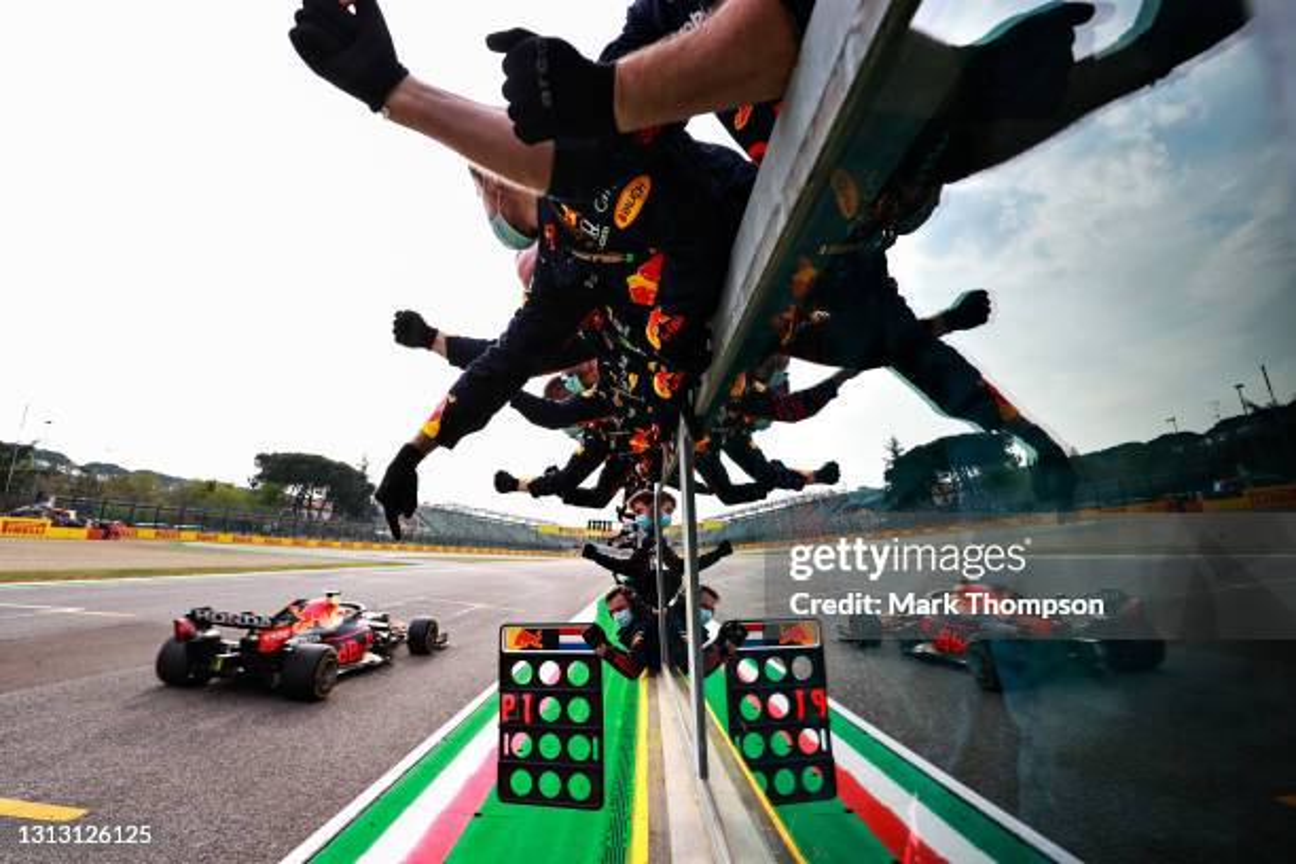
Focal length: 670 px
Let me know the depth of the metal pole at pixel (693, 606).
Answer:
about 3.55 m
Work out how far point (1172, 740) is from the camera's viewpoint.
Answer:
about 1.50 m
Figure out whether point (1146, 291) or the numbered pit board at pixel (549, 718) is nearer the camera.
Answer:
point (1146, 291)
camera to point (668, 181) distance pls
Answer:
about 2.31 m
